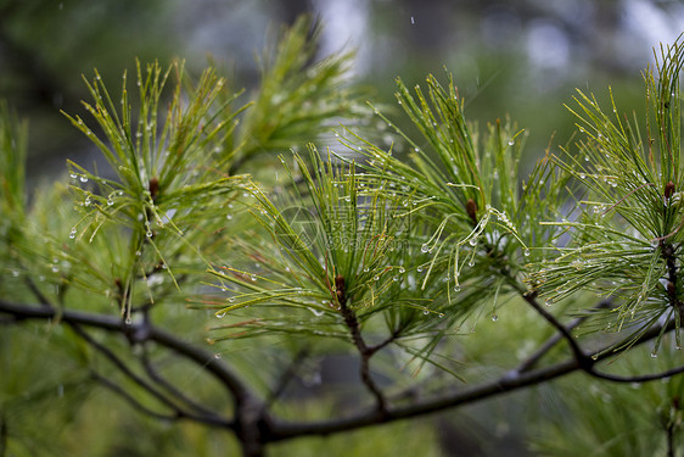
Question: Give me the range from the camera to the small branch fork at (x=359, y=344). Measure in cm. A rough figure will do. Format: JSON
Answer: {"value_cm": 59}

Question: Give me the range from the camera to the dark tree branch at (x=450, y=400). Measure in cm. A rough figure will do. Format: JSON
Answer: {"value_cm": 65}

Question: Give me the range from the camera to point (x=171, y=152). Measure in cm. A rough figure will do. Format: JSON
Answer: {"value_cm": 60}

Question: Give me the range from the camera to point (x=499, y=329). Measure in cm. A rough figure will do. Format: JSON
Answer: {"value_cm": 85}

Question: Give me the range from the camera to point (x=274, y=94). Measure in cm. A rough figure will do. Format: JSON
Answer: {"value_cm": 76}

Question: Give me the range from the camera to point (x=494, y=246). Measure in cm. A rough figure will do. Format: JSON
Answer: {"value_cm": 57}

